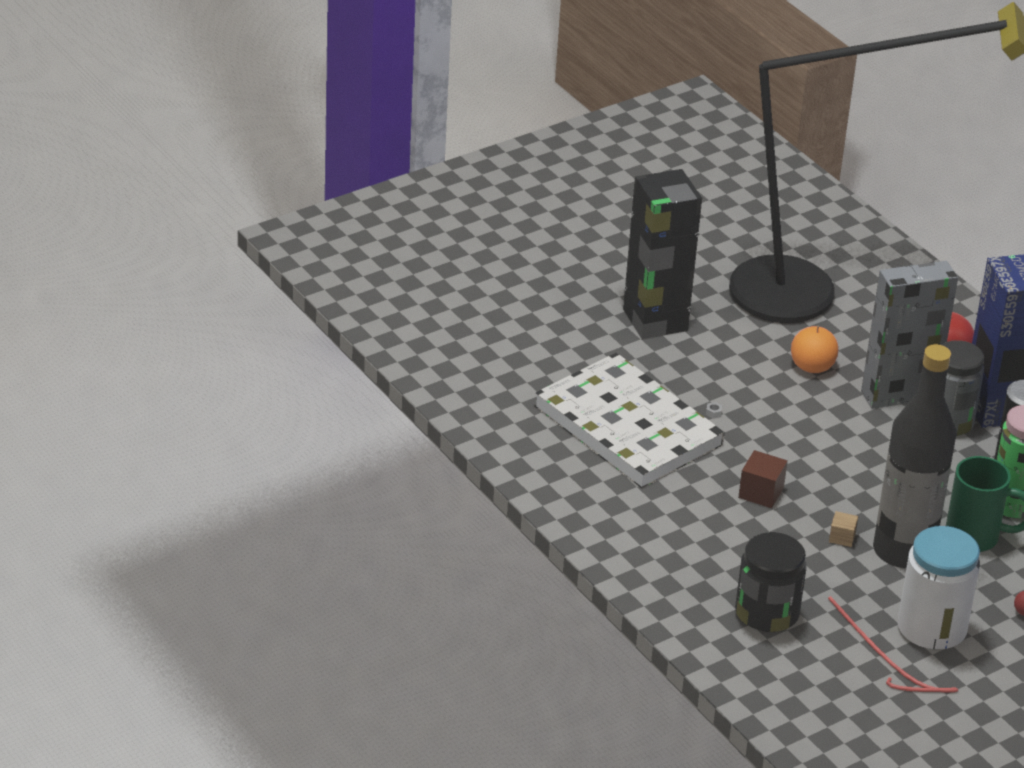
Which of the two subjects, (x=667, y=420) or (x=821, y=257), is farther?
(x=821, y=257)

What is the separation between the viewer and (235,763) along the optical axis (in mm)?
4508

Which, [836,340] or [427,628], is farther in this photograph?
[427,628]

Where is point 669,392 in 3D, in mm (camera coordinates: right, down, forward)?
(201, 11, 3897)

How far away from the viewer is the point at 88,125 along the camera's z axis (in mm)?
5811

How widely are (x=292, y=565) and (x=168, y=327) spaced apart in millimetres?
660

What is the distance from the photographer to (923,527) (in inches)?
143.62

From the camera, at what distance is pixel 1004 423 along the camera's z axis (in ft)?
12.216

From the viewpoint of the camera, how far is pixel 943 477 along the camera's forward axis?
3611 mm

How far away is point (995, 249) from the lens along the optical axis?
18.501 ft

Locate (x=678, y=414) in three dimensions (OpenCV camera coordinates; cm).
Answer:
(21.1, 3.9, 386.2)

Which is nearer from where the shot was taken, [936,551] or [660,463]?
[936,551]

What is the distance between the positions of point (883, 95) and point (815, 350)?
86.01 inches

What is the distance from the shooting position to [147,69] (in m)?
5.975

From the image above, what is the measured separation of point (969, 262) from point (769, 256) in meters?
1.534

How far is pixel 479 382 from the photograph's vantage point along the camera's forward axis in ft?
12.894

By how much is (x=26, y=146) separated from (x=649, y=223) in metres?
2.145
